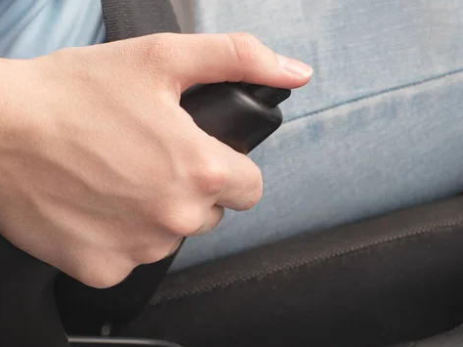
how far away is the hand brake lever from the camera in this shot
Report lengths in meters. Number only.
0.42
